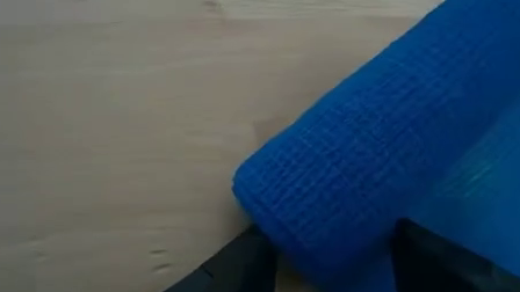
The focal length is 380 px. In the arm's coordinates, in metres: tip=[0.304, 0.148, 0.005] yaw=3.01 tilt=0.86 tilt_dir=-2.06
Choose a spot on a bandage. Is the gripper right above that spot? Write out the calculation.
Bandage: pixel (412, 143)
Going straight down, the gripper lands at: (333, 235)
Gap right in the image ≈ 0.009 m
Gap up in the image ≈ 0.017 m
Image right, in the arm's axes = (cos(yaw), sin(yaw)) = (cos(3.01), sin(3.01)) = (-0.991, 0.131)
Image up, in the arm's axes = (-sin(yaw), cos(yaw)) = (-0.131, -0.991)
Move = gap right * image right + gap up * image up = 0.009 * (-0.991, 0.131) + 0.017 * (-0.131, -0.991) = (-0.011, -0.016) m
Goal = tip + move = (0.304, 0.148) + (-0.011, -0.016) = (0.293, 0.132) m
Length of the move = sqrt((-0.011)^2 + (-0.016)^2) = 0.019 m
Lined up (within 0.02 m)? 0.019 < 0.02, so yes
